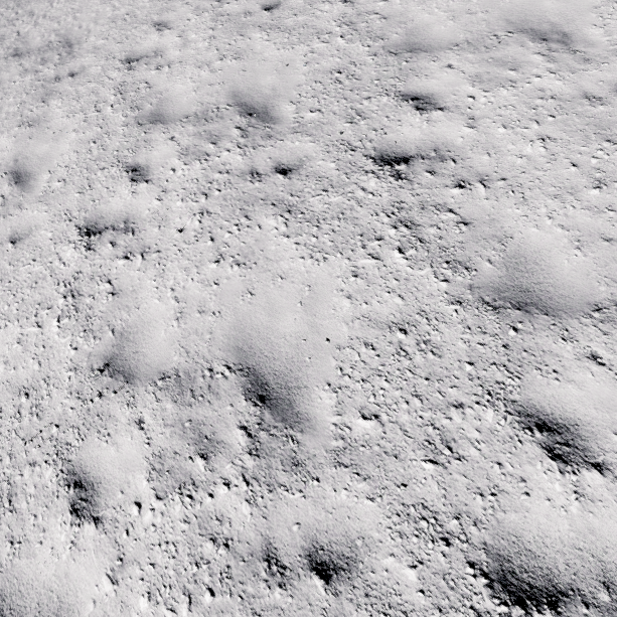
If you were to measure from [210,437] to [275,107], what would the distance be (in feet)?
15.0

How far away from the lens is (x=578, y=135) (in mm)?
3694

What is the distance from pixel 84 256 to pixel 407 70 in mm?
5156

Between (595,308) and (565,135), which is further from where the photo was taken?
(565,135)

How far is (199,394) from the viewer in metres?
3.12

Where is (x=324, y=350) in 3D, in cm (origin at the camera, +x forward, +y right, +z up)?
(310, 15, -41)

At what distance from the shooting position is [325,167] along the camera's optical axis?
4.13 metres

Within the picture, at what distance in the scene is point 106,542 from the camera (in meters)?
2.73

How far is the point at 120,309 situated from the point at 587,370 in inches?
184

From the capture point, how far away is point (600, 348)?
274 cm

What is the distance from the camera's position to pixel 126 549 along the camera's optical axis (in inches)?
105

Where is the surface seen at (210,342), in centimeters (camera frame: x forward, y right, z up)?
(334, -102, -36)

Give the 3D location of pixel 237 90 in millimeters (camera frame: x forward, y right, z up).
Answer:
(5141, -1137, 3457)

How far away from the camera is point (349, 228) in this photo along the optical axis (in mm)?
3664

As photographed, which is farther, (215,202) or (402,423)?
(215,202)

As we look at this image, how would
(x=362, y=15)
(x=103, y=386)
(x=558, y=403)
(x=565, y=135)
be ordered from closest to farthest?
(x=558, y=403) < (x=103, y=386) < (x=565, y=135) < (x=362, y=15)

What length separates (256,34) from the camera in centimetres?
573

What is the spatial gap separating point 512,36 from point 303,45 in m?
3.06

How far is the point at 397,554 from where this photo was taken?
2.37m

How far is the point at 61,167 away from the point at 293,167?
4014 mm

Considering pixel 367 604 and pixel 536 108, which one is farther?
pixel 536 108

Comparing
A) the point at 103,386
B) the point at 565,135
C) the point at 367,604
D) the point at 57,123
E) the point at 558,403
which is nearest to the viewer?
the point at 367,604

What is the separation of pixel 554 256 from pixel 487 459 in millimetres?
2042
